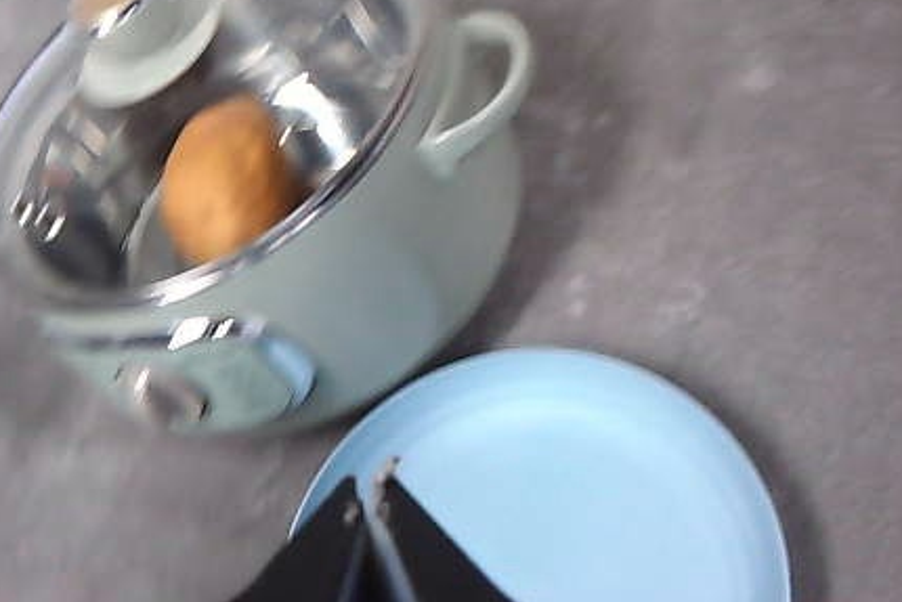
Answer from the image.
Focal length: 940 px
Scanning upward from the bottom edge of the image, which of the potato or the round knob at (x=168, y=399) do you hit last?

the potato

Looking at a transparency of this image from its reverse side, is the round knob to the right or left?

right

If this photo were flipped horizontally, would the potato appear on the right or left side of the gripper?

right

Starting at the middle of the photo, does the path to the lid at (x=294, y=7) head away from or towards the left border?

towards

